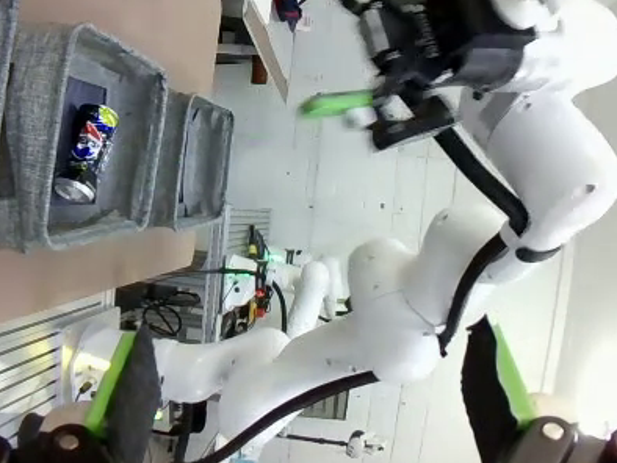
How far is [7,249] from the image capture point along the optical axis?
1.800 ft

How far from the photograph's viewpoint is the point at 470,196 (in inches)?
139.10

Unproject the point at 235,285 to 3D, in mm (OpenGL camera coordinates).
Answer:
(-273, -206, -2132)

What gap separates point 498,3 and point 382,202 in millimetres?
3266

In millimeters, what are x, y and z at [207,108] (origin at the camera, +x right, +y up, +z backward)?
(-196, 238, -1074)

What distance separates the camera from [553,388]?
11.182 ft

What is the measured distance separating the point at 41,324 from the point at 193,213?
37.2 cm

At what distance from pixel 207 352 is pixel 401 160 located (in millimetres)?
2768

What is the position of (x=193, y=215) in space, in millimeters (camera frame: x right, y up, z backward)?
(-227, 31, -1106)

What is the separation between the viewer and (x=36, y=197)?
0.473 metres

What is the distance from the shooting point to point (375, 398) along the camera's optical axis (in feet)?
11.367

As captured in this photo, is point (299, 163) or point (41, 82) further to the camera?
point (299, 163)

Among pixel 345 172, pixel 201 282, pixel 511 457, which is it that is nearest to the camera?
pixel 511 457

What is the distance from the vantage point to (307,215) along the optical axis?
11.929 feet

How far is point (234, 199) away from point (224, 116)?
2.610 m

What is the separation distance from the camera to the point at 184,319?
243.0 cm

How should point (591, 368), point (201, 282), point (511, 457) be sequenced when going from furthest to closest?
point (591, 368) > point (201, 282) > point (511, 457)

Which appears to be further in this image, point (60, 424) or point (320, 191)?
point (320, 191)

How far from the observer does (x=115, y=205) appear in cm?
74.7

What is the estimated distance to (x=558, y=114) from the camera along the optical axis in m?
0.451

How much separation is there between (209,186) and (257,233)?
1.429 m

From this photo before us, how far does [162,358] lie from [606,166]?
0.810m
